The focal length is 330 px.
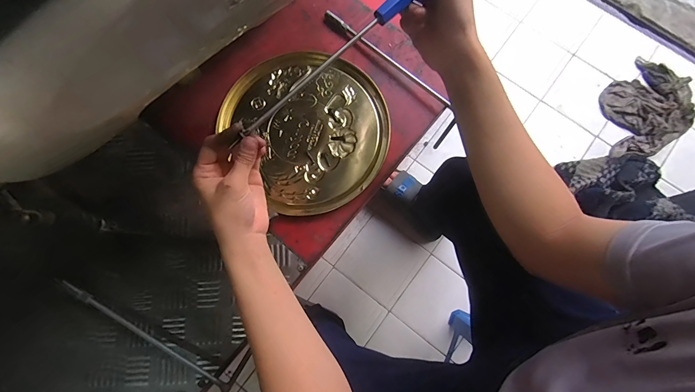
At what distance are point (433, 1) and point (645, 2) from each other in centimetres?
119.8

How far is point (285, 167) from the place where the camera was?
1.621 ft

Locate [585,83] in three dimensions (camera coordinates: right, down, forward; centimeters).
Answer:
(72.1, -34.1, 98.3)

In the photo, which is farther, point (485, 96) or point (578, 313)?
point (578, 313)

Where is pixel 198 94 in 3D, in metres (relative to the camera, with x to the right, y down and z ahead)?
(-0.238, -0.164, 0.529)

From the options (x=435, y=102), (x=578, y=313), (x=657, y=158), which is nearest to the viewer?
(x=578, y=313)

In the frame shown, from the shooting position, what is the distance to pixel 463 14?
1.091ft

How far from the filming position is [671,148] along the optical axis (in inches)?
35.71

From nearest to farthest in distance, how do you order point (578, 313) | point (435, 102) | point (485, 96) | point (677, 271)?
point (677, 271) → point (485, 96) → point (578, 313) → point (435, 102)

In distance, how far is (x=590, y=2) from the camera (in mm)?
1038

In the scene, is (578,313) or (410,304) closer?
(578,313)

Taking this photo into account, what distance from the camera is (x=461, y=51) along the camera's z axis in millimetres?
345

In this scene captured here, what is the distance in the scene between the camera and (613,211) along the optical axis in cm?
83.0

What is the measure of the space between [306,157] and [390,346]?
0.601 meters

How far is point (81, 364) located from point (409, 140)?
0.558 m

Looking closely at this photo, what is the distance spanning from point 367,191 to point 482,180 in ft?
0.552

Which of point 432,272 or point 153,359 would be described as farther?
point 432,272

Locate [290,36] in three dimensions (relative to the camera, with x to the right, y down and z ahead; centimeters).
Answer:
(-9.4, -26.4, 54.6)

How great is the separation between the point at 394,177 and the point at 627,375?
677 mm

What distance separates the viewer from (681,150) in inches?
35.77

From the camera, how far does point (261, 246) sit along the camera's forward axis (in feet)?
1.181

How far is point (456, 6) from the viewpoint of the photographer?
0.332m

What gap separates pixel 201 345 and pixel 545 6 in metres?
1.291
